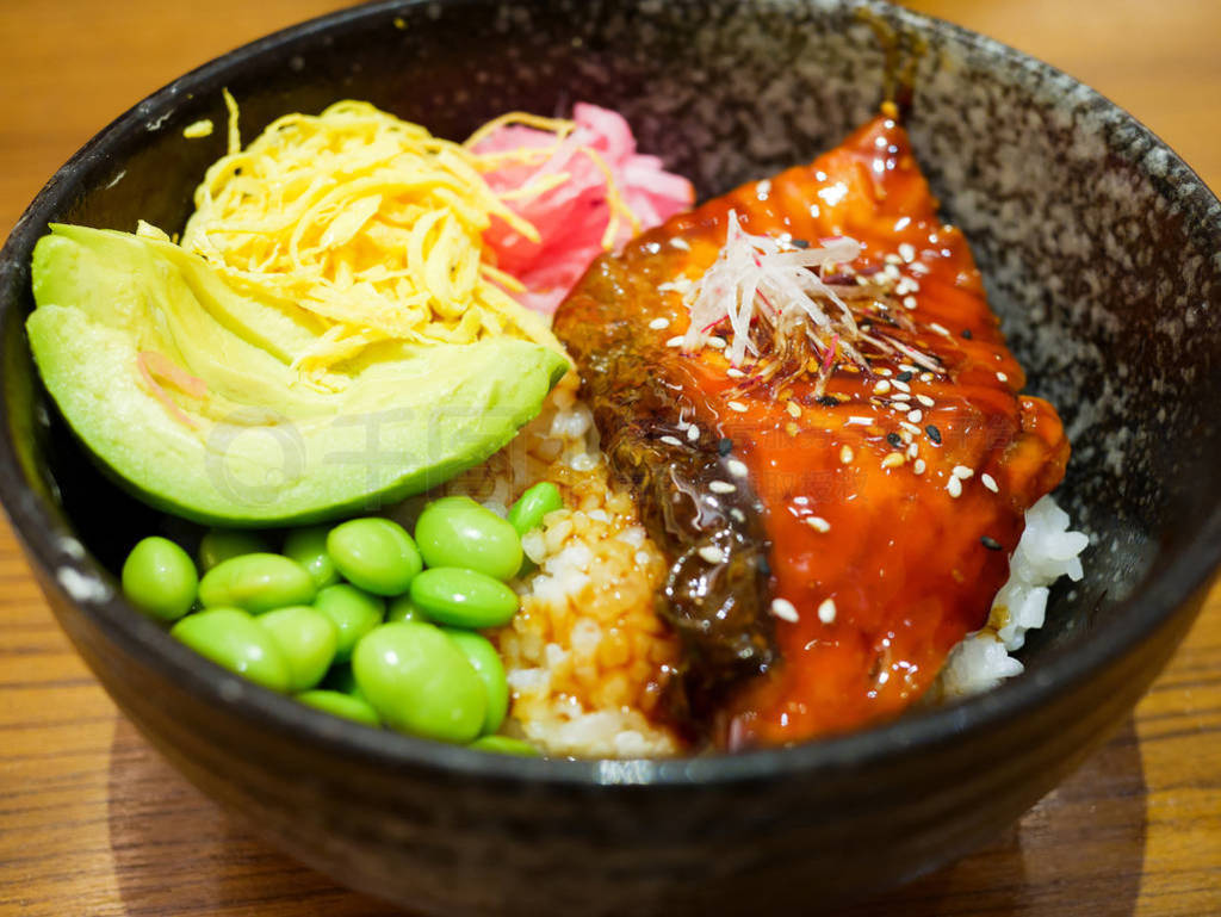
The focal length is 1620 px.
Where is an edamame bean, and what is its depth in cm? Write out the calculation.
Pixel: (420, 681)
Endpoints: (361, 639), (481, 727)
Apparent size = √((481 − 361)² + (727 − 639)²) = 149 px
Actual size ≈ 1.9 cm
Distance from the camera = focal length × actual size / apparent size = 1620 × 1.9 / 149 = 20.7 cm
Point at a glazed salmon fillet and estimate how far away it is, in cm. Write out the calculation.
Pixel: (813, 440)
Endpoints: (794, 171), (832, 732)
Apparent size = √((832 − 794)² + (732 − 171)²) = 562 px
Actual size ≈ 8.4 cm
Distance from the camera = focal length × actual size / apparent size = 1620 × 8.4 / 562 = 24.2 cm
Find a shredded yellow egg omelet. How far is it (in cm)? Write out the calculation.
Pixel: (361, 233)
Endpoints: (208, 173), (559, 346)
Apparent size = √((559 − 208)² + (346 − 173)²) = 391 px
Actual size ≈ 6.3 cm
Distance from the camera = focal length × actual size / apparent size = 1620 × 6.3 / 391 = 26.1 cm
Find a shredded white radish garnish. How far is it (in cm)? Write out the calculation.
Pixel: (774, 297)
Endpoints: (687, 293), (843, 301)
Apparent size = √((843 − 687)² + (301 − 293)²) = 156 px
Actual size ≈ 2.5 cm
Distance from the camera = focal length × actual size / apparent size = 1620 × 2.5 / 156 = 26.0 cm
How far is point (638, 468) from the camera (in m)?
0.24
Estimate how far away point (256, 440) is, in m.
0.22
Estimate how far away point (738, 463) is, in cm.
23.4
